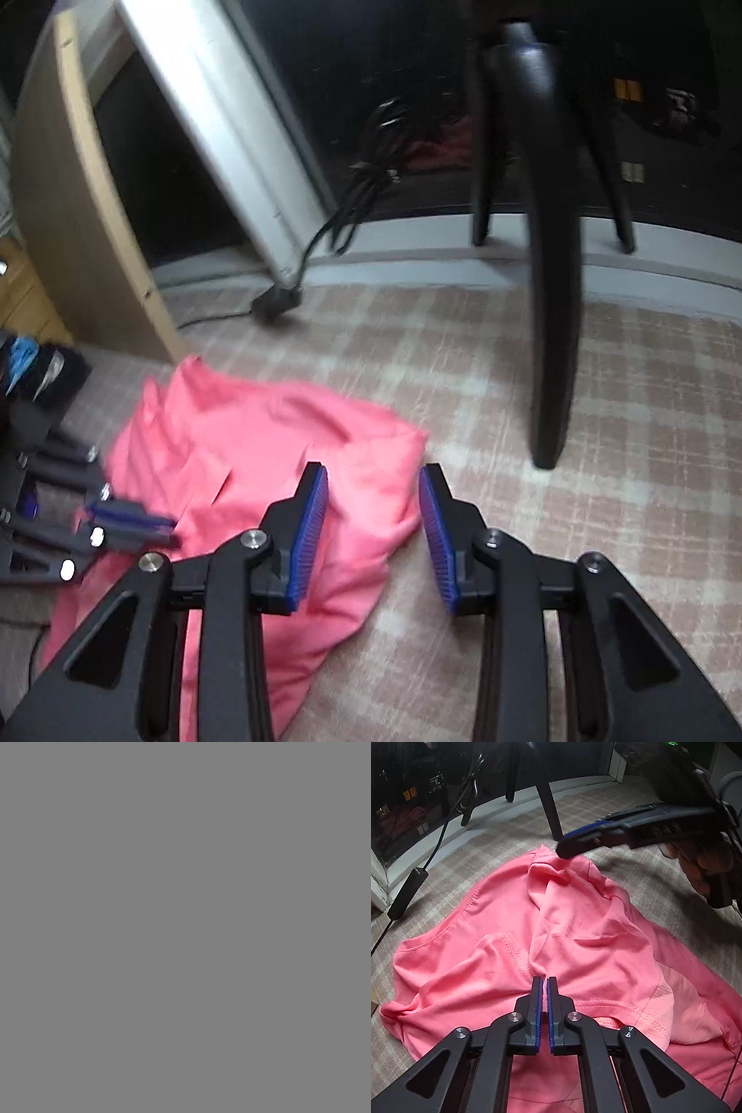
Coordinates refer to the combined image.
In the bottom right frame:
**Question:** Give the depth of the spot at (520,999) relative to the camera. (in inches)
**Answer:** 3.4

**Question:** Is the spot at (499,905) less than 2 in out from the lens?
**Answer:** no

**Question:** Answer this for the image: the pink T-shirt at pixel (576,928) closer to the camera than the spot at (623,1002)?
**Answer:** no

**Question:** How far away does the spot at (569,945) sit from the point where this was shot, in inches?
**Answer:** 4.8

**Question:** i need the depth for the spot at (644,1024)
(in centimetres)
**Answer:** 9.3

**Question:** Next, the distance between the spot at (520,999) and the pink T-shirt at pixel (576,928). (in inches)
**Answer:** 2.7

